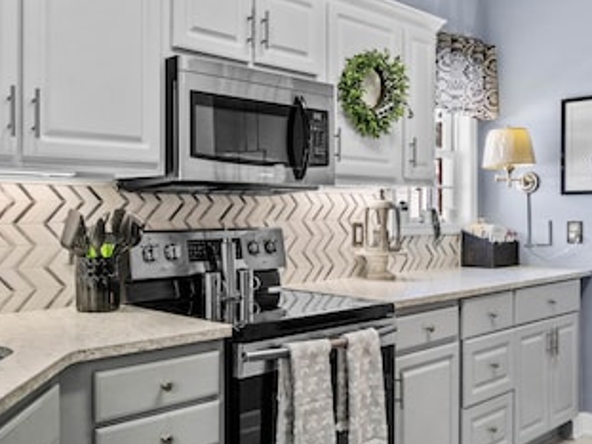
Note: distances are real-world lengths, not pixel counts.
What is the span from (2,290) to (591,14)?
354 cm

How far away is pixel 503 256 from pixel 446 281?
3.00 feet

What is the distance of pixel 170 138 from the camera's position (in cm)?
218

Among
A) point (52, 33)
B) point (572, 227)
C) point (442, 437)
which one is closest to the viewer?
point (52, 33)

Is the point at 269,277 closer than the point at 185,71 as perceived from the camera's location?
No

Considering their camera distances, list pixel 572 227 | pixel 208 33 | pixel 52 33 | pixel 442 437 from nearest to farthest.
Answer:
pixel 52 33 → pixel 208 33 → pixel 442 437 → pixel 572 227

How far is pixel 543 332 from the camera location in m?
3.49

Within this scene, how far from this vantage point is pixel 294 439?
2.01m

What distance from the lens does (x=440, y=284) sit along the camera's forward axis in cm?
306

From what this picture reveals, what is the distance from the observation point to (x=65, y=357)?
152 cm

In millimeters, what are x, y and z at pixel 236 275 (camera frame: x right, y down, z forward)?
(-227, 201, 2460)

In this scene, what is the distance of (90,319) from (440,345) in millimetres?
1450

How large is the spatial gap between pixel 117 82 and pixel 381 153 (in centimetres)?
140

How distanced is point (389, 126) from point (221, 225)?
2.91 feet

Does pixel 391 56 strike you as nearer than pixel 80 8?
No

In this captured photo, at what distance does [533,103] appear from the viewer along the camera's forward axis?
4.18 m

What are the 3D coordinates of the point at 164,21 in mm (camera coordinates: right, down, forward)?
(-445, -672, 2176)

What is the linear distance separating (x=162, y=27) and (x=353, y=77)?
37.9 inches

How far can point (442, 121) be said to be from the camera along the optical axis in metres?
4.29

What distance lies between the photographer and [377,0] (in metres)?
3.01

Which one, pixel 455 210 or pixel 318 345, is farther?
pixel 455 210

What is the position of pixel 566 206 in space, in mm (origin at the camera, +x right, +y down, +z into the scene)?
(1582, -89, 4061)

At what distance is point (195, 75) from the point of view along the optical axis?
2.19m
